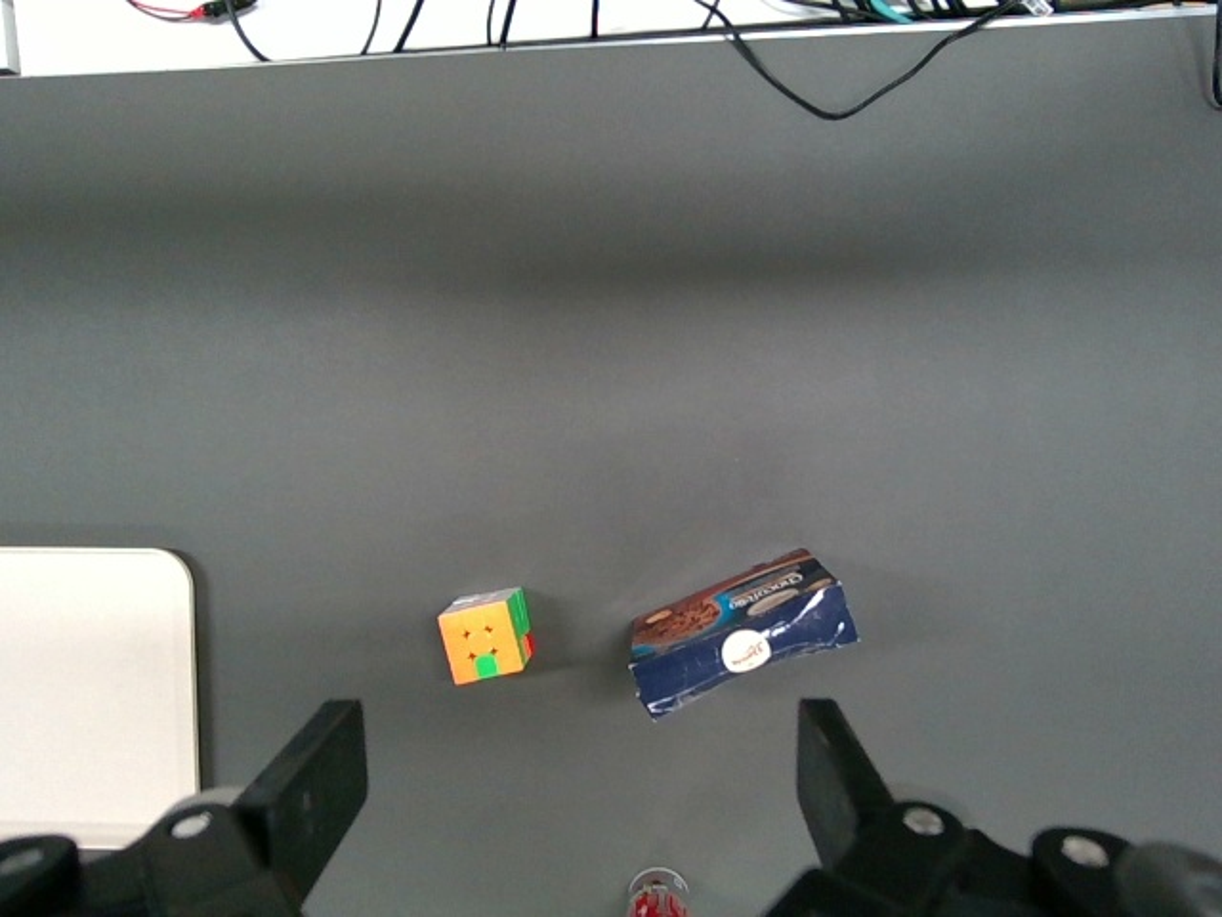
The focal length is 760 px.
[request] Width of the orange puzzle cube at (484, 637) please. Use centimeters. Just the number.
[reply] 6.5
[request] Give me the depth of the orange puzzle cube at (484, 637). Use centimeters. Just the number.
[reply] 56.1
